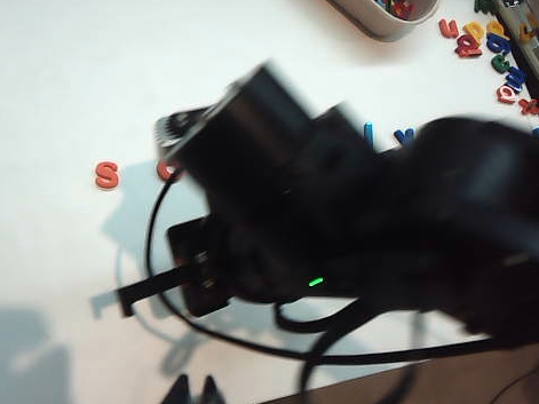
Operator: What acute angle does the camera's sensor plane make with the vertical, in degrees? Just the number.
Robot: 63
